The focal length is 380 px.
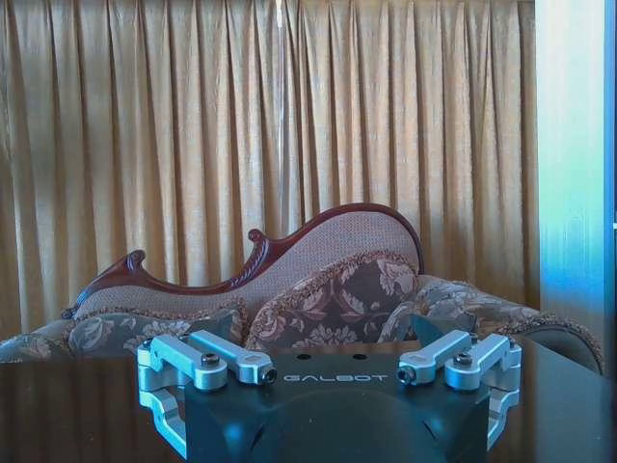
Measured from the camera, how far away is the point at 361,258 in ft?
5.195

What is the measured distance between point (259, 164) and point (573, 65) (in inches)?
66.08

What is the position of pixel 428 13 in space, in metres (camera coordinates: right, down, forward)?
(0.796, -1.411, 2.403)

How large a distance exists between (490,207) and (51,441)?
259.8cm

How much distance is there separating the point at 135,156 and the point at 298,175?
38.96 inches

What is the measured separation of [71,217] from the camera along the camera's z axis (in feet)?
7.416

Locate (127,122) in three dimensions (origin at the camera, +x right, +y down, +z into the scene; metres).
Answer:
(-1.062, -0.667, 2.255)

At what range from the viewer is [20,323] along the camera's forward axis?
2220 millimetres

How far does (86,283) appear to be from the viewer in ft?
7.448

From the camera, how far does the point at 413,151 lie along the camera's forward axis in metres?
2.416

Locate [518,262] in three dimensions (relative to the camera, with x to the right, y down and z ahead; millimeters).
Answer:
(1407, 191, 2469)

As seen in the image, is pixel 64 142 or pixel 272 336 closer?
pixel 272 336

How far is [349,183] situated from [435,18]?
3.937 feet

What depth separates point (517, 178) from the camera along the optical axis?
2.451 meters

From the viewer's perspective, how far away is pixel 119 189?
7.465 ft

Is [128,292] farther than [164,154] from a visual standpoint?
No

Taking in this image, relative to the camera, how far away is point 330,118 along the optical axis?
2.375 meters

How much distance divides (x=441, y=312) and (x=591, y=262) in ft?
3.513

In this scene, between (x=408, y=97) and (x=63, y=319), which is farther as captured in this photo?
(x=408, y=97)

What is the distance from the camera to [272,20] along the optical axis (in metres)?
2.294

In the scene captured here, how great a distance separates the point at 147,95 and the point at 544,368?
2384mm
